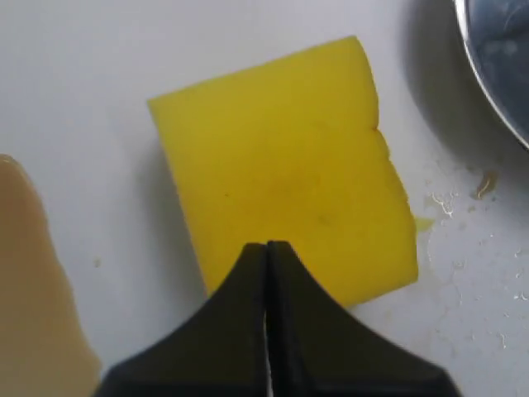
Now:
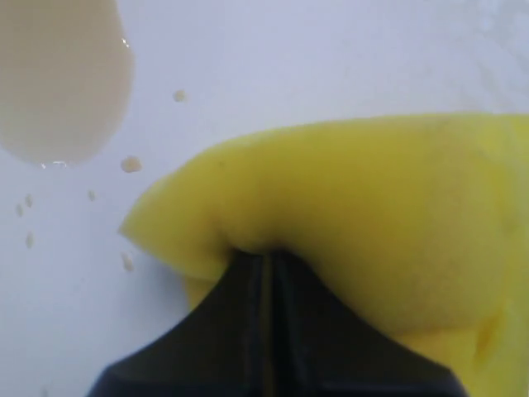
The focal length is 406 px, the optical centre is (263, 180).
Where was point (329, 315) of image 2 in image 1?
on the gripper
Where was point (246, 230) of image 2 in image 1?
out of view
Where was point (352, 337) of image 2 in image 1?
on the gripper
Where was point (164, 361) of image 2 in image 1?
on the gripper
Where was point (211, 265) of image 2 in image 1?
out of view
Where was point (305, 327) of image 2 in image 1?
on the gripper
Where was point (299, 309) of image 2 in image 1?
on the gripper
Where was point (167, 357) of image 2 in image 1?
on the gripper
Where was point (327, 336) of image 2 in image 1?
on the gripper
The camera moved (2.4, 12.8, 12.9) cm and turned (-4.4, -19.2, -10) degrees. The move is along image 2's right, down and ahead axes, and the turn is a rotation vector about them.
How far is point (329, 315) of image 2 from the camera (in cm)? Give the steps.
Same point in image 1: it moves with the camera, so can't triangulate
Estimated depth ~ 8.1 cm
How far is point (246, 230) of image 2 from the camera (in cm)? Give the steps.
Same point in image 1: out of view, so can't triangulate
Estimated depth ~ 12.8 cm
